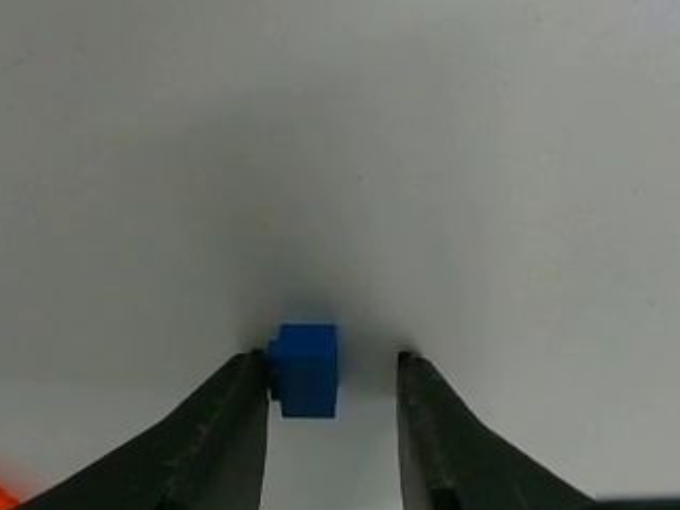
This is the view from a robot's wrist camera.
Prompt: Estimate the real-world distance between the spot at pixel (x=558, y=178) and the spot at pixel (x=20, y=468).
Response: approx. 0.121 meters

Prompt: Estimate the true distance between the spot at pixel (x=606, y=360) and the spot at pixel (x=500, y=223).
Response: approx. 0.036 meters

Prompt: From the camera, how far is the spot at pixel (x=200, y=68)?
Response: approx. 0.115 meters

Prompt: how about the spot at pixel (x=606, y=360), is it farther than 0.33 meters from the camera
Response: no

